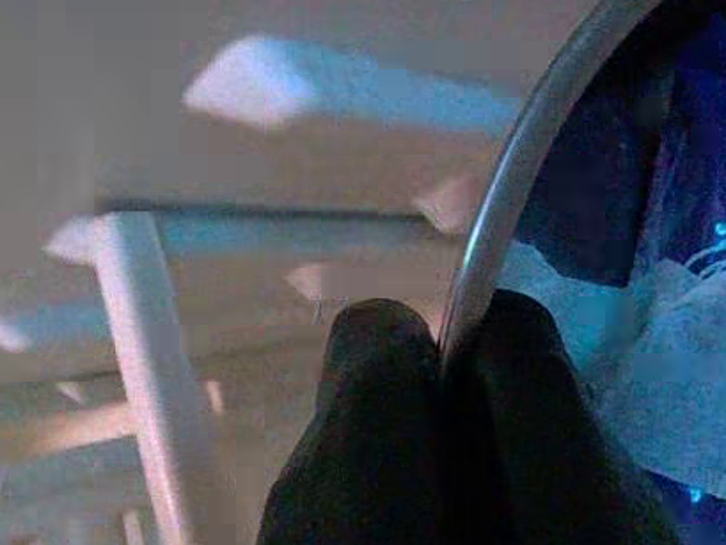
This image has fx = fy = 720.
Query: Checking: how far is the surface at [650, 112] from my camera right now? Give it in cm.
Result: About 11.3 centimeters.
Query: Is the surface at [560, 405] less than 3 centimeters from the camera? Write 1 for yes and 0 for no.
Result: 0
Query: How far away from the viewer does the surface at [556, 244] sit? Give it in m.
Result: About 0.112 meters.
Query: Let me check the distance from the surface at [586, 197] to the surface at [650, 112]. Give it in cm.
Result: About 1.7 centimeters.
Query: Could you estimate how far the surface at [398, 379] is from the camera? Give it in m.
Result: About 0.071 meters.
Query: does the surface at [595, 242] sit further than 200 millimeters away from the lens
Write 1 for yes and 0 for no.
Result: 0
